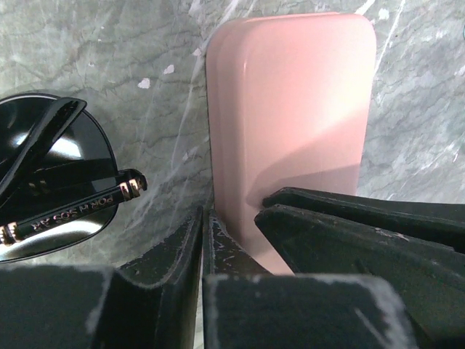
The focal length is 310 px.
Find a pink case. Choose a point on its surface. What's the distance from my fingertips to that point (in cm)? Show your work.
Where the fingertips would meet: at (202, 213), depth ≈ 14.9 cm
Pink case: at (290, 63), depth ≈ 10.8 cm
Ahead = object depth - fingertip depth = 10.8 - 14.9 = -4.1 cm
Right of the fingertips ≈ 3.2 cm
Down from the fingertips ≈ -5.6 cm
Total distance = √(ahead² + right² + down²) = √((-4.1)² + 3.2² + (-5.6)²) = 7.6 cm
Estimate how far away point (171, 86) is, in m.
0.121
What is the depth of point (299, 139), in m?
0.123
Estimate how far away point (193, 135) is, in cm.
13.5
